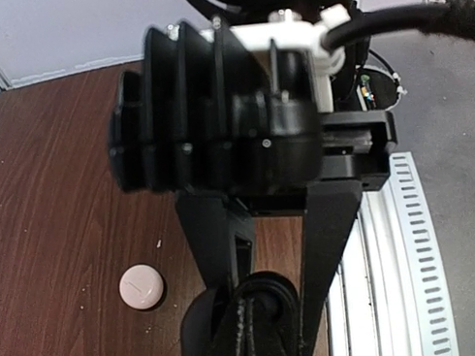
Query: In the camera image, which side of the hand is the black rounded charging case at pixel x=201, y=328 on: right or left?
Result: Left
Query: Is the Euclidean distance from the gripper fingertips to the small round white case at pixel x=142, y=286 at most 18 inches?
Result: Yep
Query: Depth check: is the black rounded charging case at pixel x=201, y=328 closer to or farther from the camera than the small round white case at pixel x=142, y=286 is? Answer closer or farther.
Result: Closer
